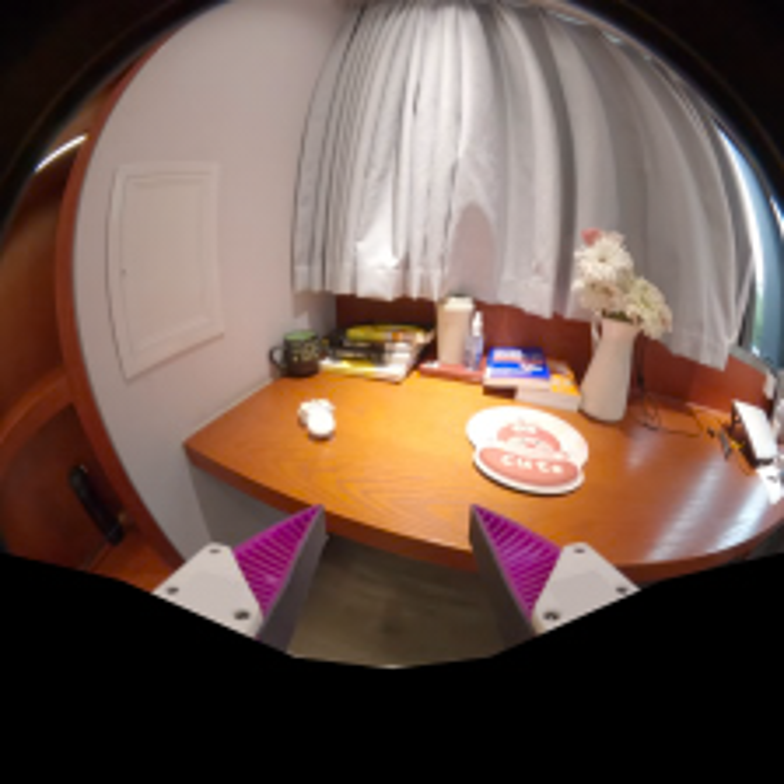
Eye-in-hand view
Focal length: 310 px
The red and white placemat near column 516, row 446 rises 20 mm from the table.
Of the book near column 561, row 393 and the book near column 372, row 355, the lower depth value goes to the book near column 561, row 393.
